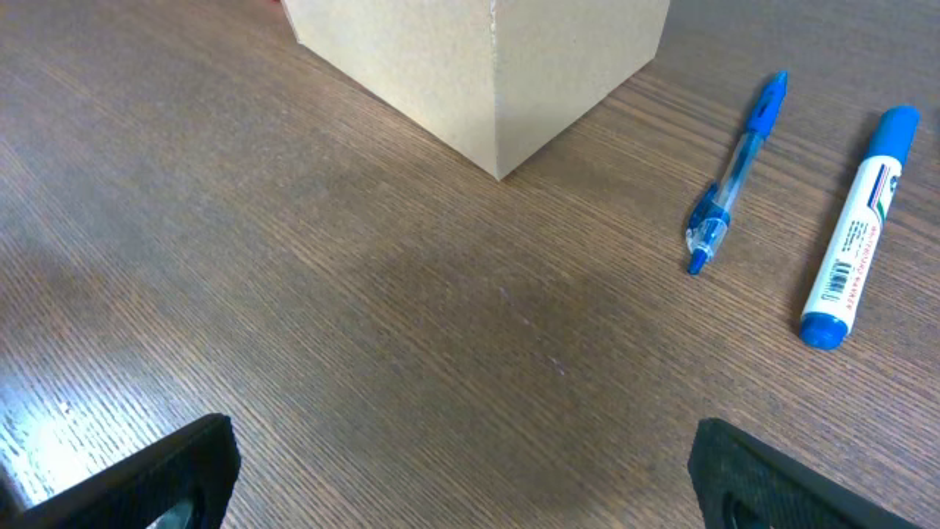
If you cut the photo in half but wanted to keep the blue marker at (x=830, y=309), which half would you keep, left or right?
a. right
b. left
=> a
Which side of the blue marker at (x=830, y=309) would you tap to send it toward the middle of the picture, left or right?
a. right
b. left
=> a
